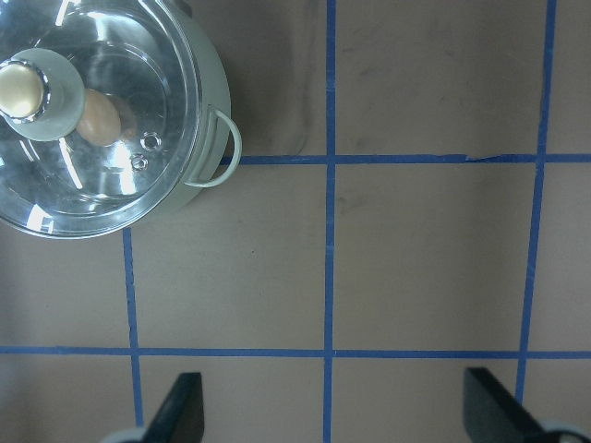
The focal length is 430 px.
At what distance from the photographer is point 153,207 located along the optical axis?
36.4 cm

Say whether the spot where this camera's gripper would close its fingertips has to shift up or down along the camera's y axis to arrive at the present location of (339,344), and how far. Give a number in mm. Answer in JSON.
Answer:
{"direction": "down", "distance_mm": 95}

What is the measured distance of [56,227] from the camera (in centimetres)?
37.9

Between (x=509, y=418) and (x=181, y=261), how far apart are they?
0.446 meters

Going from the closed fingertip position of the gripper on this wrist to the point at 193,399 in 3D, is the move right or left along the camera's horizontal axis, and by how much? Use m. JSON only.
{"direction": "left", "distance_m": 0.044}

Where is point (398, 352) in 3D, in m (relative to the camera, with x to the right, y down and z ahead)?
(0.119, 0.164, 0.522)

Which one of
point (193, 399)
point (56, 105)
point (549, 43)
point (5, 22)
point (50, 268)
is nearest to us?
point (193, 399)

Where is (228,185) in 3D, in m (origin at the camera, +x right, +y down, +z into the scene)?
(-0.084, -0.038, 0.495)

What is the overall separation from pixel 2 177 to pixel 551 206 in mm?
565

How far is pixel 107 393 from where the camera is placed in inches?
21.48

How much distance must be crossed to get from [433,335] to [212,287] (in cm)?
27.3

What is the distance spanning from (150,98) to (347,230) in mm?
255

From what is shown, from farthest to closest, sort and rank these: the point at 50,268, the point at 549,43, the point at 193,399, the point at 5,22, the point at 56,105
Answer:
the point at 50,268 > the point at 549,43 > the point at 5,22 > the point at 56,105 > the point at 193,399

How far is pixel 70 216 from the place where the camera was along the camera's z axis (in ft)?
1.264

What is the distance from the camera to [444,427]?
53.6 centimetres

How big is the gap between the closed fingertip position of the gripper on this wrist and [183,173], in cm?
25.1

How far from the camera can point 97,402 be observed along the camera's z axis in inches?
21.59

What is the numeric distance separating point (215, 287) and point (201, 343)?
0.076 m

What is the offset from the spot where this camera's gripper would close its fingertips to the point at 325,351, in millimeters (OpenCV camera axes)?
(19, 103, 365)

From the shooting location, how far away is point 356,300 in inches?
20.17

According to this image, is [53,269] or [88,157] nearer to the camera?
[88,157]

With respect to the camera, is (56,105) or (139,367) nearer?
(56,105)

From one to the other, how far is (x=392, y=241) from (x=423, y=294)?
7.5cm

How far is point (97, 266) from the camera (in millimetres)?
517

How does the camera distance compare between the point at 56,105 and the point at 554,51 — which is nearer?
the point at 56,105

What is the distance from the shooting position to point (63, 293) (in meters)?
0.524

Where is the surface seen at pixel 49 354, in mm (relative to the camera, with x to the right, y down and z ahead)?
(-319, 173, 539)
